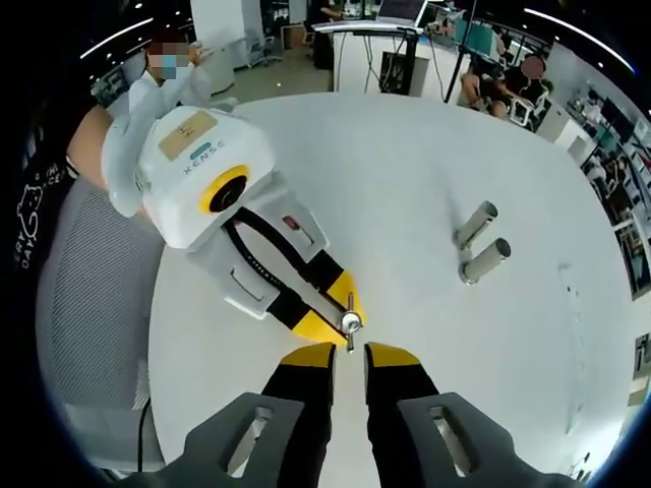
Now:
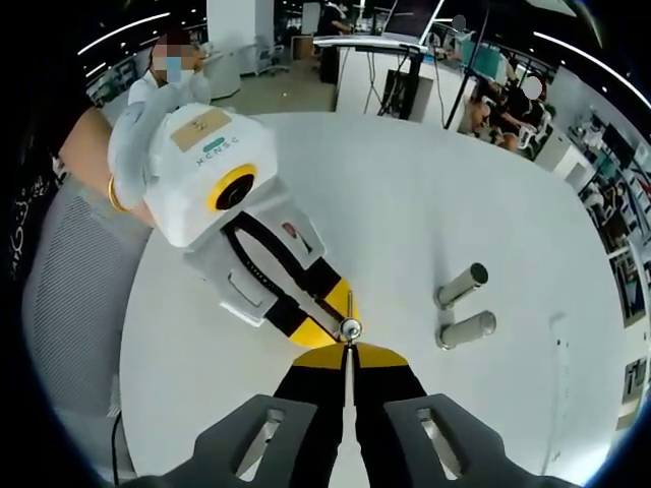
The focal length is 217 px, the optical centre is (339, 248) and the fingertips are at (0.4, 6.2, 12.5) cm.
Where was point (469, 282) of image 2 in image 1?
[482, 218]
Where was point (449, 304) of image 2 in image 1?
[466, 244]
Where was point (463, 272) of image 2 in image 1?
[475, 213]
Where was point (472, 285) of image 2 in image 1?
[485, 219]
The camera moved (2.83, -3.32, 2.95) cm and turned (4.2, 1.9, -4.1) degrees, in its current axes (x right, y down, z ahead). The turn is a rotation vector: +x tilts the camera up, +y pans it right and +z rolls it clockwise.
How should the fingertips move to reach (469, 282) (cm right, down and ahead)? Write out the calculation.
Same point in image 1: (482, 218)
Lens distortion: too large to triangulate
Depth ≈ 15.0 cm
Right of the camera ≈ 10.5 cm
Down from the camera ≈ 2.7 cm
Offset = (right, down, depth) − fingertips = (10.5, 2.7, 15.0) − (0.4, 6.2, 12.5) = (10.1, -3.5, 2.5) cm
Between the fingers? no
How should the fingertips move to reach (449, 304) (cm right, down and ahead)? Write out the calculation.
Same point in image 1: (466, 244)
Lens distortion: too large to triangulate
Depth ≈ 18.6 cm
Right of the camera ≈ 10.7 cm
Down from the camera ≈ 5.4 cm
Offset = (right, down, depth) − fingertips = (10.7, 5.4, 18.6) − (0.4, 6.2, 12.5) = (10.3, -0.8, 6.1) cm
Between the fingers? no
